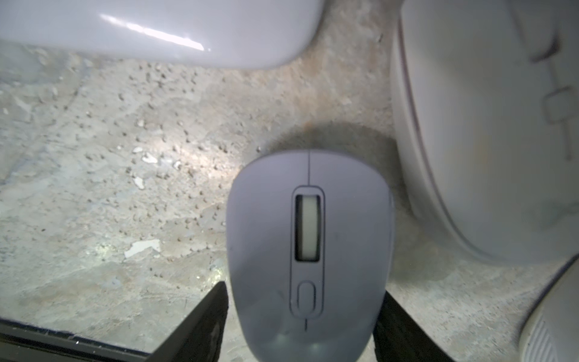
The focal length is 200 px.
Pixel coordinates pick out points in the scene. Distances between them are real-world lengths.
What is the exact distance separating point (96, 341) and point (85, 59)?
16.3 cm

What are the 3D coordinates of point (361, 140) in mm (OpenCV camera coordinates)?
(28, -15, 81)

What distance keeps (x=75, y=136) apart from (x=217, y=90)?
0.065m

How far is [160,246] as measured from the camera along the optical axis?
10.5 cm

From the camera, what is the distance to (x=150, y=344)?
13.5 centimetres

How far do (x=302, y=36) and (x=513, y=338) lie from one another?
7.55 inches

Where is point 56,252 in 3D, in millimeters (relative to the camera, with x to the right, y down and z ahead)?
(-126, 36, 108)

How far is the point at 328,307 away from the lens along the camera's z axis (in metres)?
0.069

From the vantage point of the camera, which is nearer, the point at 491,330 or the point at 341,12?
the point at 341,12

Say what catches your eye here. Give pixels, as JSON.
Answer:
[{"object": "lavender mouse", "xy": [308, 251]}]

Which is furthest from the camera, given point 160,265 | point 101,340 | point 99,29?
point 101,340

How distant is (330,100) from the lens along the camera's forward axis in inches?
3.01

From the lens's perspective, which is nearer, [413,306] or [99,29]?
[99,29]

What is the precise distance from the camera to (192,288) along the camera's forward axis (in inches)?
4.54

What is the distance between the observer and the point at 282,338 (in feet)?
0.235

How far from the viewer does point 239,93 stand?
77mm

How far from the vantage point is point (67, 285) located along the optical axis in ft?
0.385
